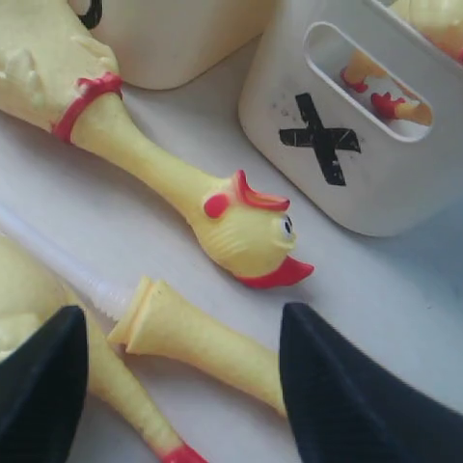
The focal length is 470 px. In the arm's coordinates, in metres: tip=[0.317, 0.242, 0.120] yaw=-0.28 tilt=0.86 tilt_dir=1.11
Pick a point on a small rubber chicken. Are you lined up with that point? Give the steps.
Small rubber chicken: at (201, 340)
Where the gripper would land if lowered vertically: (125, 395)
Gap right in the image ≈ 0.034 m
Gap up in the image ≈ 0.024 m
Image right, in the arm's axes = (cos(yaw), sin(yaw)) = (cos(-0.28), sin(-0.28)) = (0.961, -0.276)
Image up, in the arm's axes = (-sin(yaw), cos(yaw)) = (0.276, 0.961)
Move = gap right * image right + gap up * image up = 0.034 * (0.961, -0.276) + 0.024 * (0.276, 0.961) = (0.039, 0.014) m
New position = tip + move = (0.317, 0.242) + (0.039, 0.014) = (0.356, 0.256) m
Length of the move = sqrt(0.039^2 + 0.014^2) = 0.041 m
Lined up (within 0.02 m)? 0.041 >= 0.02, so no
